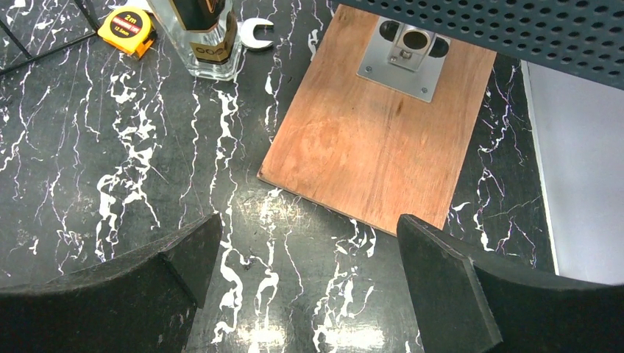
lateral move to align with the wooden board located at (367, 152) = 7.0cm right
distance from camera to the wooden board located at (367, 152) = 38.1cm
distance, fingertips to the yellow tape measure located at (126, 31) = 39.2cm
